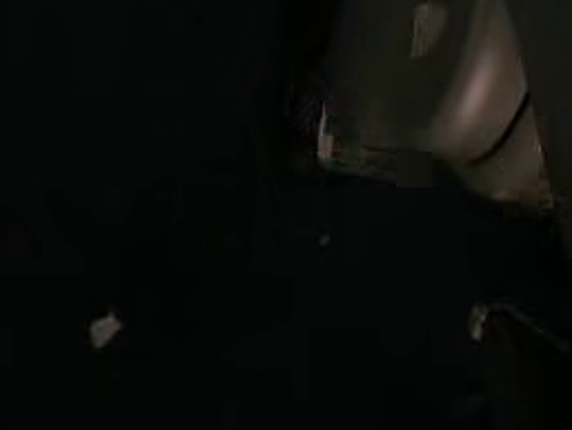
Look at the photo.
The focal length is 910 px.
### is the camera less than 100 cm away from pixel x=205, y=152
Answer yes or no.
yes

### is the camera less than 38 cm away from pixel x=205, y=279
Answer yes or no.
no

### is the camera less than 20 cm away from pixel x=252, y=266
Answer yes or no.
no

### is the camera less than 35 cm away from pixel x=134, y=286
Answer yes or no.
no

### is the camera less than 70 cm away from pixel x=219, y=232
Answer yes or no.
yes

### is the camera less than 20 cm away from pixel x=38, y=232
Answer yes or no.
no

